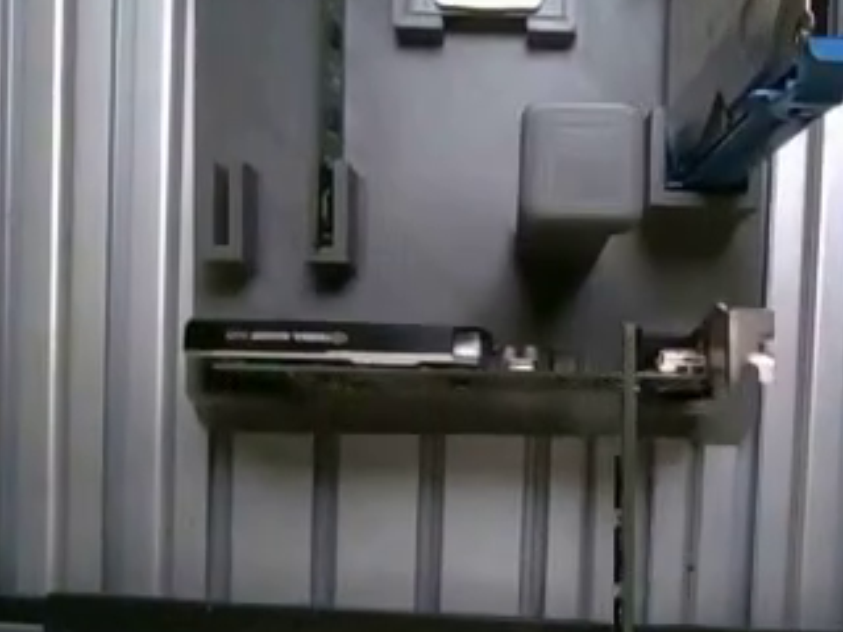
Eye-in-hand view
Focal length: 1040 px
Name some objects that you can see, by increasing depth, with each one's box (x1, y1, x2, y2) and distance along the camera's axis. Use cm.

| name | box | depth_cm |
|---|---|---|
| gray plastic block | [519, 103, 645, 237] | 24.2 |
| gray plastic block | [308, 158, 361, 279] | 35.6 |
| gray plastic block | [198, 163, 258, 279] | 36.1 |
| gray plastic block | [643, 108, 764, 258] | 37.9 |

